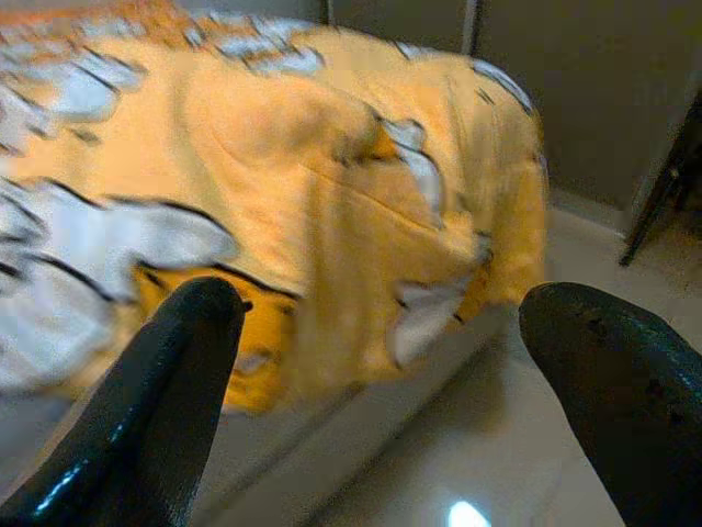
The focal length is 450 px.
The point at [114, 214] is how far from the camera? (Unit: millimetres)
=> 384
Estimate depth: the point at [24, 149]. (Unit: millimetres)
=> 442
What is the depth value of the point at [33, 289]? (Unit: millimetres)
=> 336
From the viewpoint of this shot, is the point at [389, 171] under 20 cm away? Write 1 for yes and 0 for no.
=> 0
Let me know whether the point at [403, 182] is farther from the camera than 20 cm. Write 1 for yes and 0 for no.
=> 1
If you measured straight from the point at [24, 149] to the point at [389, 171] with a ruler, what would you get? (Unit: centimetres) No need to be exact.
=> 36
